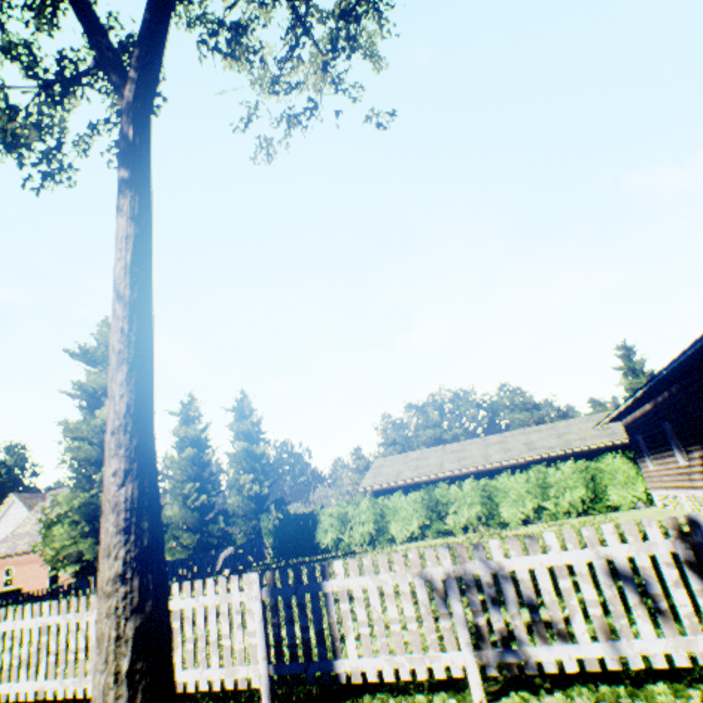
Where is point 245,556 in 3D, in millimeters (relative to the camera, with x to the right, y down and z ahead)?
(-6683, 12275, 29771)

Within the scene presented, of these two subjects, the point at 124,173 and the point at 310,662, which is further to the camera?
the point at 124,173

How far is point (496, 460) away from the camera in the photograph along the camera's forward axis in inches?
1269

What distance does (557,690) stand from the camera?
543cm

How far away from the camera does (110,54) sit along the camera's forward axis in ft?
23.4

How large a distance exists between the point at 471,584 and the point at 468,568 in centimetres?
17

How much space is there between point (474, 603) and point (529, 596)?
58cm

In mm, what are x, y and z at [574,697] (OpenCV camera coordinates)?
(2089, 3294, 5216)

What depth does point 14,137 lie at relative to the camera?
26.5 ft

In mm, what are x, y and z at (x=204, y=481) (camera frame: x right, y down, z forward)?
(-9248, 7928, 29570)

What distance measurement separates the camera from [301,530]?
32.8 meters

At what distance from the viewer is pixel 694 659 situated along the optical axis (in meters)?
5.80

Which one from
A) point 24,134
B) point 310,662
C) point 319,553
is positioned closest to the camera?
point 310,662

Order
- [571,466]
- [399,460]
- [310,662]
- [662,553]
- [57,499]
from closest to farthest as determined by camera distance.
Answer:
[662,553] < [310,662] < [57,499] < [571,466] < [399,460]

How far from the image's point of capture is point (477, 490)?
30.1 metres

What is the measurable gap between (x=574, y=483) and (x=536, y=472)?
224cm

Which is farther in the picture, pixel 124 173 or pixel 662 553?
pixel 124 173

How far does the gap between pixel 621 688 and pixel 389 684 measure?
2464mm

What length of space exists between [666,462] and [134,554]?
74.3ft

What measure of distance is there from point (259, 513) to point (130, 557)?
32545 mm

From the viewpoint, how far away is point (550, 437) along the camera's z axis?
112ft

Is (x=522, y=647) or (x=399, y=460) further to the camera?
(x=399, y=460)

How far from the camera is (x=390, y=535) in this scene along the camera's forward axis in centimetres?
3104
